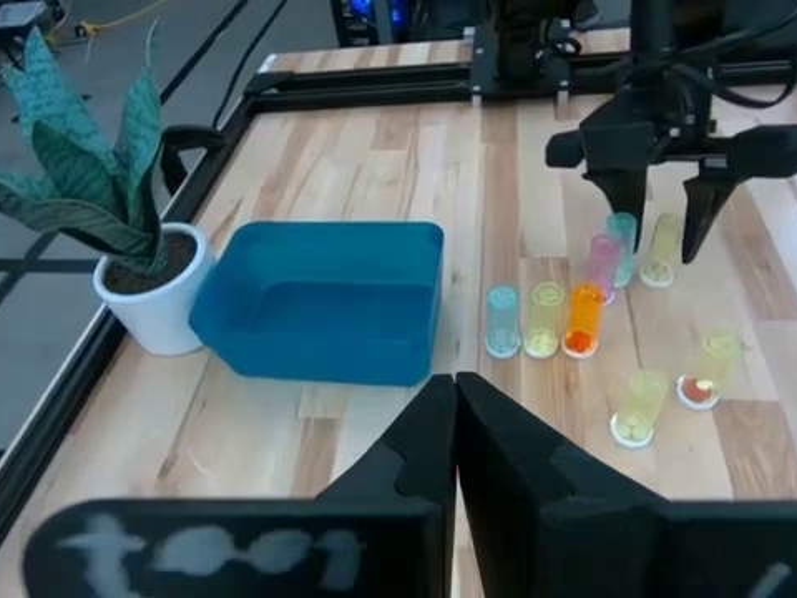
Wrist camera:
From the fingertips, the distance to the green plant comes to 343 mm.
